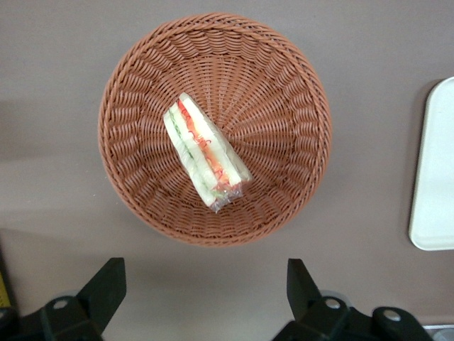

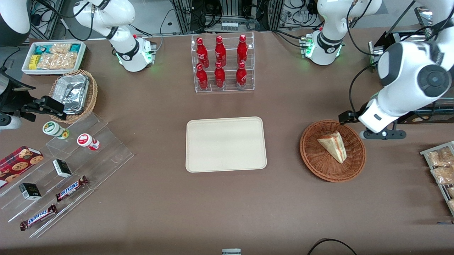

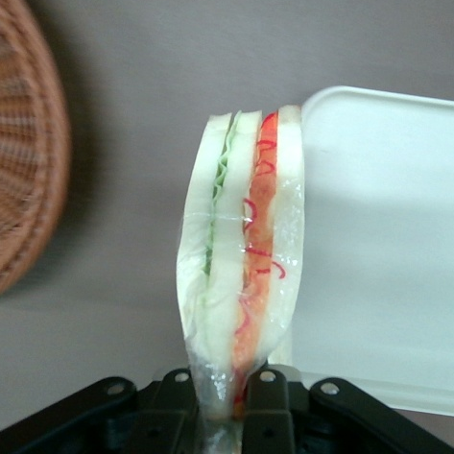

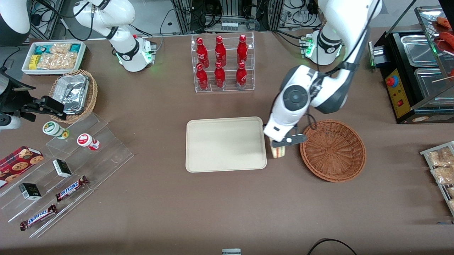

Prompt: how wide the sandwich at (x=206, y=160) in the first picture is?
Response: The physical width of the sandwich at (x=206, y=160) in the first picture comes out to 5.7cm.

